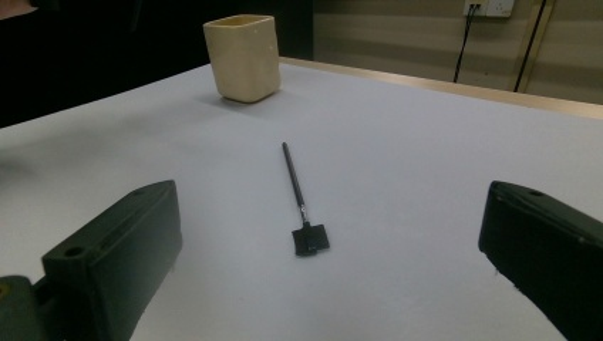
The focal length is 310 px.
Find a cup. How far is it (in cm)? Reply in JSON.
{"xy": [242, 57], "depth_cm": 42.0}
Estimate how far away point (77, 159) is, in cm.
36.8
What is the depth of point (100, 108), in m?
0.505
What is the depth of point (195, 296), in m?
0.203
